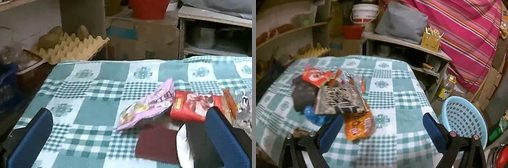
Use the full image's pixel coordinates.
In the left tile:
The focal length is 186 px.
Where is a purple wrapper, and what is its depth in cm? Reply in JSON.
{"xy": [146, 106], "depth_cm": 29.7}
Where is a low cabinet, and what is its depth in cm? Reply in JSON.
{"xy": [242, 34], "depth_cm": 101.2}
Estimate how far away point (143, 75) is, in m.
0.493
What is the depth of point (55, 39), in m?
0.804
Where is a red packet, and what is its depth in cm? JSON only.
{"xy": [197, 106], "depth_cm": 27.5}
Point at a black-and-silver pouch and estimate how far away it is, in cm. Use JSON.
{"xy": [197, 152], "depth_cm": 20.6}
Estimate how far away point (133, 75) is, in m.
0.494
